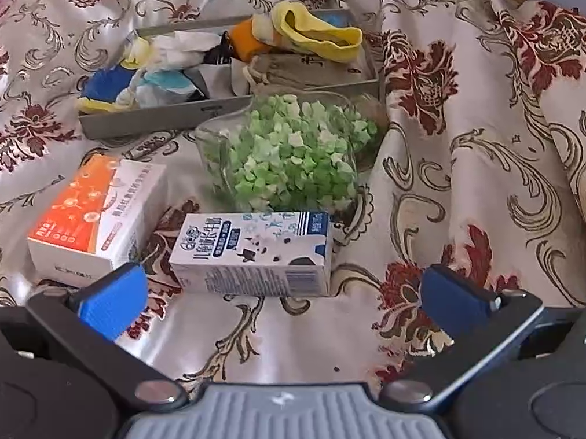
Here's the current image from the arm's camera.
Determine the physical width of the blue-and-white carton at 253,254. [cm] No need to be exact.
6
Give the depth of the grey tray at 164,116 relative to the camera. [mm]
462
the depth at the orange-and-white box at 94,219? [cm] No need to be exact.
31
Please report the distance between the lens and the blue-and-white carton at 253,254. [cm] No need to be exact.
29
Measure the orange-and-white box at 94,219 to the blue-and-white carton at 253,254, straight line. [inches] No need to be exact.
5
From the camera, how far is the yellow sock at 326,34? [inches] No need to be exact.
17
